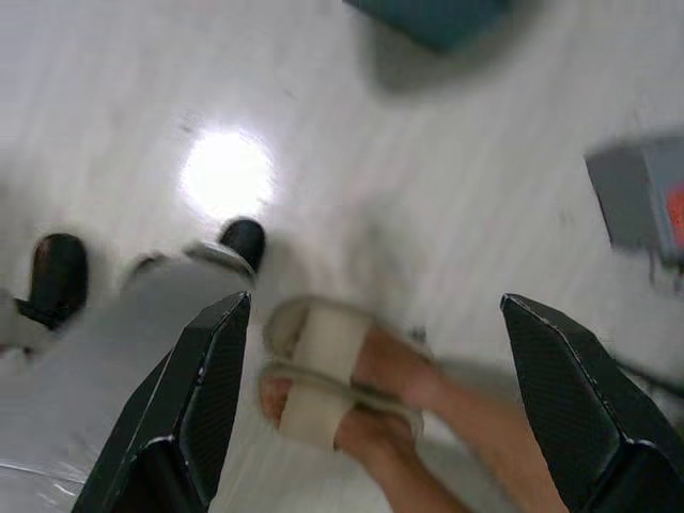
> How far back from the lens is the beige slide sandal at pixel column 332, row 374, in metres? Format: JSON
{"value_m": 0.642}
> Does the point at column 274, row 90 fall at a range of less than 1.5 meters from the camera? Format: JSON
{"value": true}
